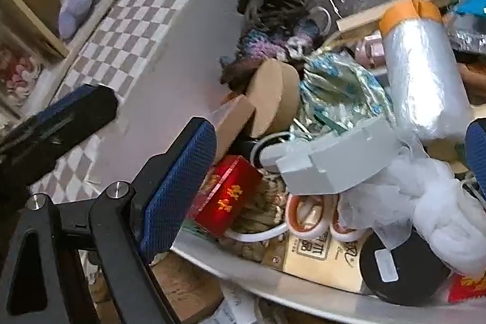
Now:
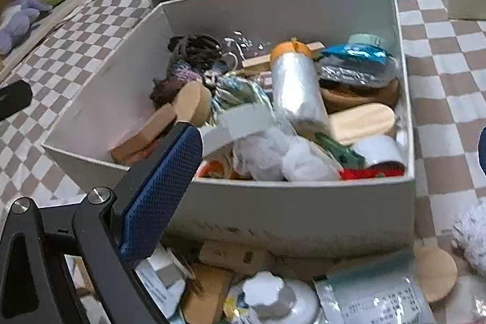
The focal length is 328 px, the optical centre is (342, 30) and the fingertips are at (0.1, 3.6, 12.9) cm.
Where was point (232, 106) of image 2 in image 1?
[329, 96]
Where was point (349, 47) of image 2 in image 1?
out of view
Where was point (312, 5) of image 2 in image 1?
out of view
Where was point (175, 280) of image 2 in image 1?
out of view
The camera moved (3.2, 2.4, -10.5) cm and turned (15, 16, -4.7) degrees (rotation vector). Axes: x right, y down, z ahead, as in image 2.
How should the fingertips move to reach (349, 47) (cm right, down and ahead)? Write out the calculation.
Match in image 1: out of view, so can't triangulate
Estimated depth ≈ 30.6 cm
Right of the camera = (x − centre x) × depth / focal length = (349 − 342) × 30.6 / 328 = 0.7 cm
Down from the camera = (y − centre y) × depth / focal length = (47 − 30) × 30.6 / 328 = 1.6 cm
Offset = (right, down, depth) − fingertips = (0.7, 1.6, 30.6) − (0.1, 3.6, 12.9) = (0.6, -2.0, 17.7) cm
Is that point where the fingertips would close? no
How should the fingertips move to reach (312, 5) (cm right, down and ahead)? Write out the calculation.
Match in image 1: out of view, so can't triangulate
Estimated depth ≈ 37.8 cm
Right of the camera = (x − centre x) × depth / focal length = (312 − 342) × 37.8 / 328 = -3.5 cm
Down from the camera = (y − centre y) × depth / focal length = (5 − 30) × 37.8 / 328 = -2.9 cm
Offset = (right, down, depth) − fingertips = (-3.5, -2.9, 37.8) − (0.1, 3.6, 12.9) = (-3.6, -6.5, 24.9) cm
Is that point where the fingertips would close? no
